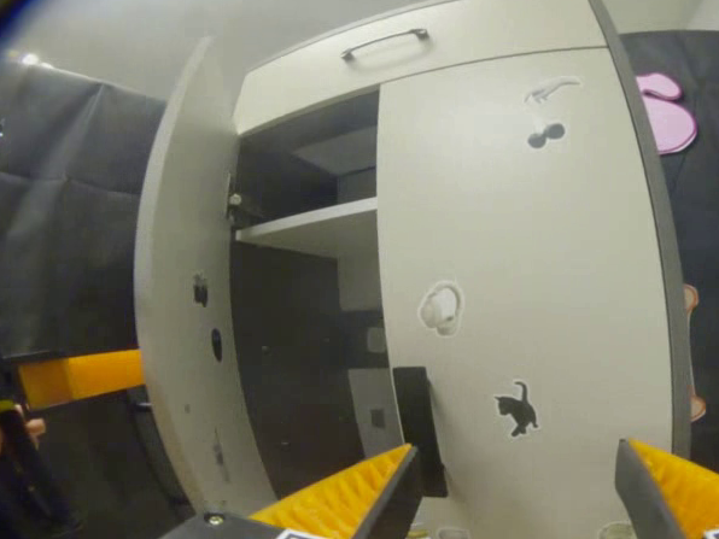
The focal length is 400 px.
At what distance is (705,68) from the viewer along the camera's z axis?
0.486m

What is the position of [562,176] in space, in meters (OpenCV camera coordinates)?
(0.173, -0.098, 0.300)

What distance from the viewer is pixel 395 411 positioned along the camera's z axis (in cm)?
67.2

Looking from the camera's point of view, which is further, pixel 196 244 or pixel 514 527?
pixel 196 244

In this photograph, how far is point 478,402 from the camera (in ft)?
1.055

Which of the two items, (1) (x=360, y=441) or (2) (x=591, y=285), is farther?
(1) (x=360, y=441)

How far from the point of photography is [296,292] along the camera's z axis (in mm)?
632

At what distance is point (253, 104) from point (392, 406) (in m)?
0.615

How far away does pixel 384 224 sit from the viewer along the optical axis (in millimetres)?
385

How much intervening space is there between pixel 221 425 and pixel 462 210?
15.53 inches

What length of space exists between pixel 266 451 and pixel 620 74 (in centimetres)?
66.8

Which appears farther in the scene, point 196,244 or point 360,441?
point 360,441

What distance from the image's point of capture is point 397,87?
402mm

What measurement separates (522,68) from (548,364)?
0.340 meters

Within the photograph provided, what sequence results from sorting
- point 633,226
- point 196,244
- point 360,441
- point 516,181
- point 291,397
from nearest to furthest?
point 633,226 → point 516,181 → point 196,244 → point 291,397 → point 360,441

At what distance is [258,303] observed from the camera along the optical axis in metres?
0.548

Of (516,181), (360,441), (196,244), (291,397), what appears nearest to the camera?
(516,181)

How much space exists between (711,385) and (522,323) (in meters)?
0.540

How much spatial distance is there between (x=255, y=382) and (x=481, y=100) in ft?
1.560

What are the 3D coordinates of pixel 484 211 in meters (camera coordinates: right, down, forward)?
(0.111, -0.061, 0.335)

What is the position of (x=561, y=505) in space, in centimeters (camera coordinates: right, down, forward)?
(16.8, 26.3, 27.2)

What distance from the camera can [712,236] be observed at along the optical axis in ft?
1.577

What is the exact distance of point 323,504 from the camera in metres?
0.106
